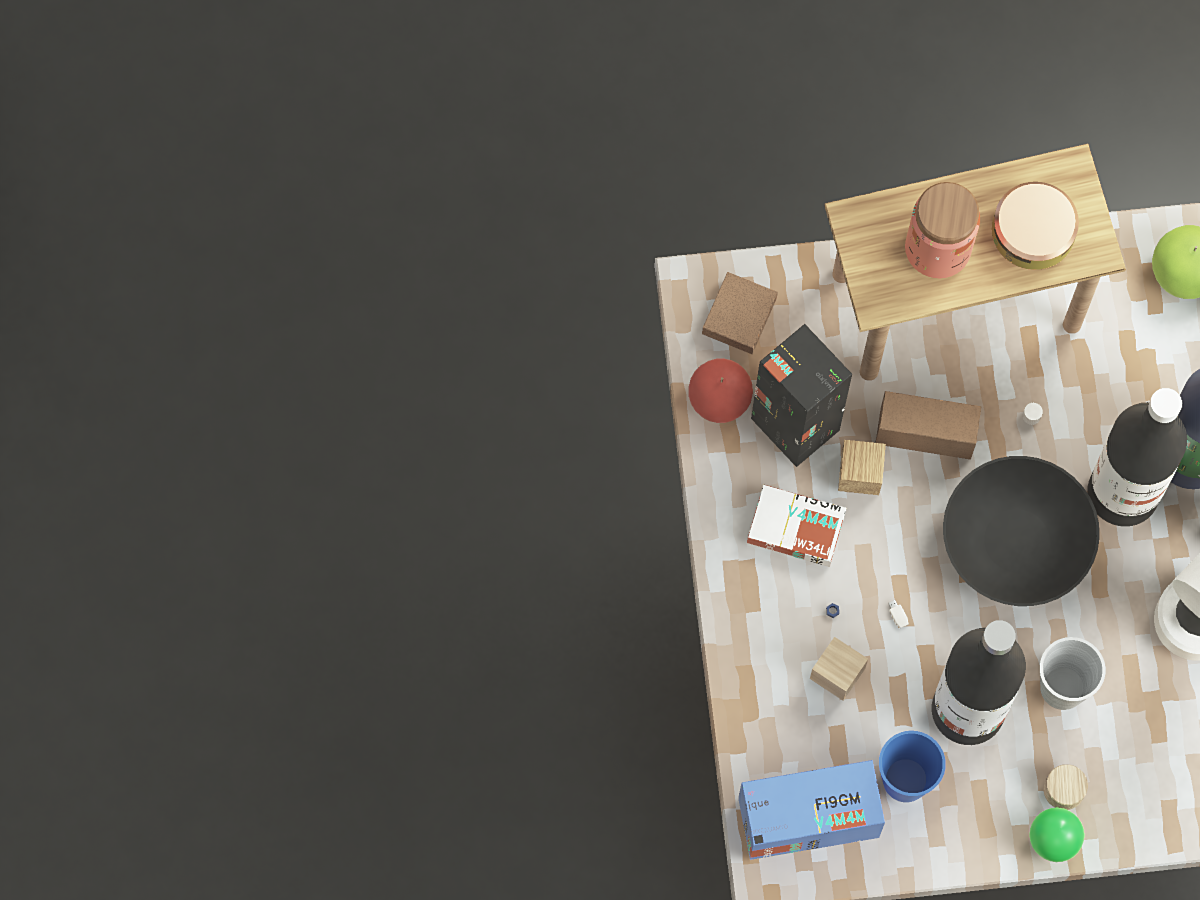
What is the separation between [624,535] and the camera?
4.70 meters

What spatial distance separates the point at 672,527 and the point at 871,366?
0.70 metres

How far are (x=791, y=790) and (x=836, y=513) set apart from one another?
0.31 metres

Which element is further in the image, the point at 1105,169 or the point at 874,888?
the point at 1105,169

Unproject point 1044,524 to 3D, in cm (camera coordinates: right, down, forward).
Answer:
(46.3, 7.8, 404.6)

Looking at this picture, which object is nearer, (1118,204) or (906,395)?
(906,395)

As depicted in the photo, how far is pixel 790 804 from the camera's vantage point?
3.88m

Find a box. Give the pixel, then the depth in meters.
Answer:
(811,810), 3.880 meters

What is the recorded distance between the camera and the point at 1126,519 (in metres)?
4.03

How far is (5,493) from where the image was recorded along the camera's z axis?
470.5cm

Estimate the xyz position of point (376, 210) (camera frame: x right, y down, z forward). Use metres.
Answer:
(-0.277, -0.297, 4.817)

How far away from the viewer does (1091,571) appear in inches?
158.87

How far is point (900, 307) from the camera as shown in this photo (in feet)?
12.84

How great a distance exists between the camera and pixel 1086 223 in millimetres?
3944

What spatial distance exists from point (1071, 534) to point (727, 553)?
1.173 ft

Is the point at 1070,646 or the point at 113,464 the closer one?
the point at 1070,646

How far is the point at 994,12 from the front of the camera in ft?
16.09

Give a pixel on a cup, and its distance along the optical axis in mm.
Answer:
[1070,672], 3999 mm

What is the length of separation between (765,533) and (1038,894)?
781 mm
